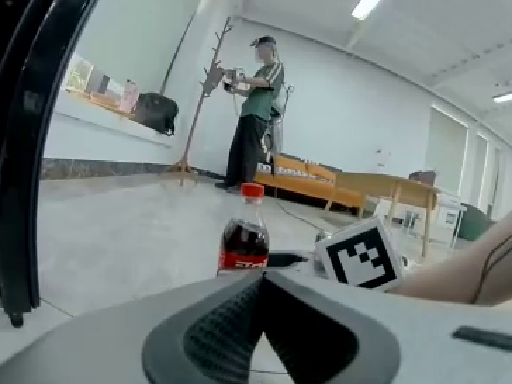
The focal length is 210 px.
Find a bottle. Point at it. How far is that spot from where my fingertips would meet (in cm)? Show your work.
Where the fingertips would meet: at (278, 265), depth: about 11.0 cm
Bottle: at (244, 241), depth: about 23.4 cm
Forward = object depth - fingertip depth = 23.4 - 11.0 = 12.4 cm
Right of the fingertips: about -3.1 cm
Down from the fingertips: about 3.1 cm
Straight-line distance = sqrt(forward^2 + right^2 + down^2) = sqrt(12.4^2 + (-3.1)^2 + 3.1^2) = 13.2 cm
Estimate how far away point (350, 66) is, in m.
3.494
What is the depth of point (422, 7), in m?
2.056
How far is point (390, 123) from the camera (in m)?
3.571
